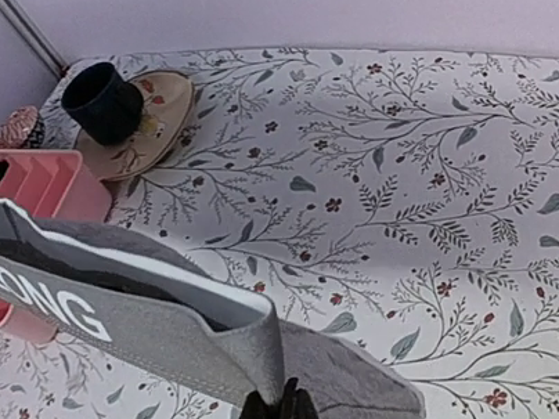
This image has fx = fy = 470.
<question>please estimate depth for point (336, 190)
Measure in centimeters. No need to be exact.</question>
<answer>About 48 centimeters</answer>
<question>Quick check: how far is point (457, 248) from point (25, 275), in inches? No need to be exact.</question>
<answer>About 14 inches</answer>
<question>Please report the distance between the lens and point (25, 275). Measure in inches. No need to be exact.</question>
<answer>About 5 inches</answer>
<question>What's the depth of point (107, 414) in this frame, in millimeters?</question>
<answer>About 430 millimeters</answer>
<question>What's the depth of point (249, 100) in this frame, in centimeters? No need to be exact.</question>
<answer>About 60 centimeters</answer>
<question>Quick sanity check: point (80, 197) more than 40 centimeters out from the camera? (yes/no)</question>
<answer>Yes</answer>
